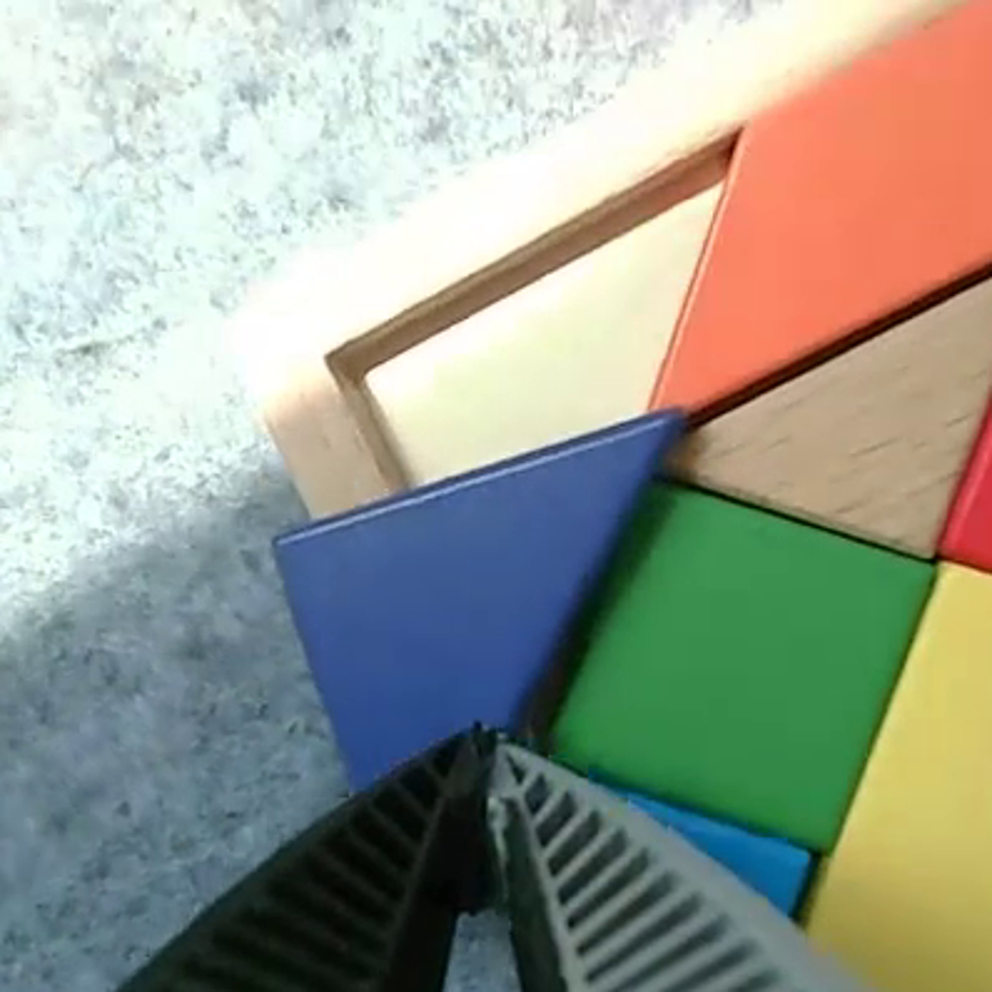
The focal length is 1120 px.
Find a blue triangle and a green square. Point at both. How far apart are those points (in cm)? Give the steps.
Blue triangle: at (434, 596), depth ≈ 12.6 cm
Green square: at (751, 634), depth ≈ 12.8 cm
Difference across the image ≈ 3.6 cm
Depth difference = 12.8 − 12.6 = 0.2 cm
Straight-line distance = √(difference across the image² + depth difference²) = √(3.6² + 0.2²) = 3.6 cm
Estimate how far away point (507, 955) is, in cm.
14.6
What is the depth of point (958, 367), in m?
0.122
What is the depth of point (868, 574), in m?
0.125
